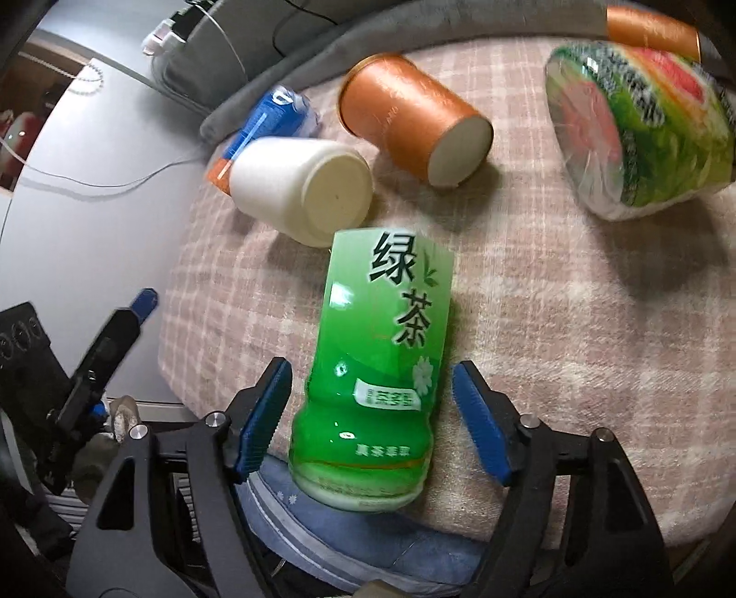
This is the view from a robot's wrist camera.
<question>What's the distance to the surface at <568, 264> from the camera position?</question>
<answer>The camera is 12 centimeters from the surface at <568, 264>.</answer>
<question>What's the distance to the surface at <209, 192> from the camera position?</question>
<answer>The camera is 38 centimeters from the surface at <209, 192>.</answer>
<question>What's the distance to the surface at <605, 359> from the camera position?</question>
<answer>The camera is 10 centimeters from the surface at <605, 359>.</answer>
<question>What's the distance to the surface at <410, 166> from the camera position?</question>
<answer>The camera is 15 centimeters from the surface at <410, 166>.</answer>
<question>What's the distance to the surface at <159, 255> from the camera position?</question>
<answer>The camera is 44 centimeters from the surface at <159, 255>.</answer>
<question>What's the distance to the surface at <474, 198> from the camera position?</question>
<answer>The camera is 15 centimeters from the surface at <474, 198>.</answer>
